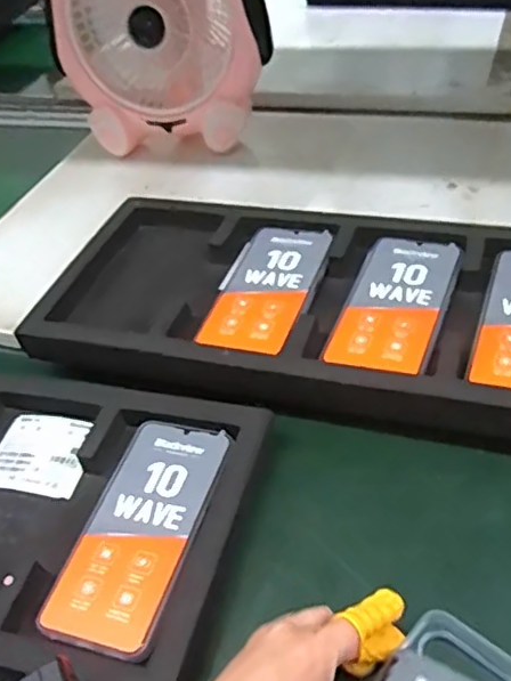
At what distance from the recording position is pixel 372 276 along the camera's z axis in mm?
579

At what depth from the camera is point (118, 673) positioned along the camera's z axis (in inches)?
14.76

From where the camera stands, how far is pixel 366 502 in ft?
1.494

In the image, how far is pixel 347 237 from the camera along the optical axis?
2.032 feet

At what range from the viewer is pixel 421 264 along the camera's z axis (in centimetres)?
58.2

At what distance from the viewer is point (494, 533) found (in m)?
0.426

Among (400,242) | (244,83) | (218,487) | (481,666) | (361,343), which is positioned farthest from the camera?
(244,83)

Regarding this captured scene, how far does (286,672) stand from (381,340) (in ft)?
0.898

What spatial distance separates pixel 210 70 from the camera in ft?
2.881

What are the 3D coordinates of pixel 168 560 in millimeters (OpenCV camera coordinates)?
(-58, 146, 426)

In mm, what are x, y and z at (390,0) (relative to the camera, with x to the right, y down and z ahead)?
(227, -563, 1169)

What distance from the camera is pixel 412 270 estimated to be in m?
0.579

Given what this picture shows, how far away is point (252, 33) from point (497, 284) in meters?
0.422

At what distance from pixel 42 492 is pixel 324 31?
99.8 cm

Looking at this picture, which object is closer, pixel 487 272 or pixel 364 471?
pixel 364 471

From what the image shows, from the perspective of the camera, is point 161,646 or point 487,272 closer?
point 161,646

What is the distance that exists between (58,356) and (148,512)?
185 mm

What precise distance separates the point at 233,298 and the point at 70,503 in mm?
220

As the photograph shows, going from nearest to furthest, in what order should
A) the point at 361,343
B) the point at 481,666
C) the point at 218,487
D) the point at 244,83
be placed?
1. the point at 481,666
2. the point at 218,487
3. the point at 361,343
4. the point at 244,83

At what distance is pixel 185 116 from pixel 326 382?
0.475m

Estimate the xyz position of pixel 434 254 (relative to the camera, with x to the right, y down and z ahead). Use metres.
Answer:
(0.158, -0.074, 0.591)

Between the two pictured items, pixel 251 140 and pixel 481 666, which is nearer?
pixel 481 666

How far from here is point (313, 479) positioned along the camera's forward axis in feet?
1.546
